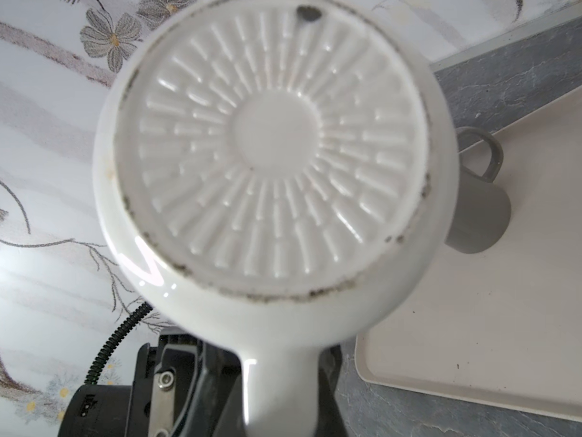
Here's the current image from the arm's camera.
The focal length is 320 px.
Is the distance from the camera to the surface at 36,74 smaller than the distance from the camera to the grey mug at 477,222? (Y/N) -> N
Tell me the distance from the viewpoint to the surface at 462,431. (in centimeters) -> 31.5 cm
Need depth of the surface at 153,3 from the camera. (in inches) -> 21.3 in
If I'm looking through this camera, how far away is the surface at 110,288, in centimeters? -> 59.0 cm
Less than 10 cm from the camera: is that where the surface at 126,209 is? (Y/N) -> Y
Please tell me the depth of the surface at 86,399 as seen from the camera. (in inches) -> 7.9 in
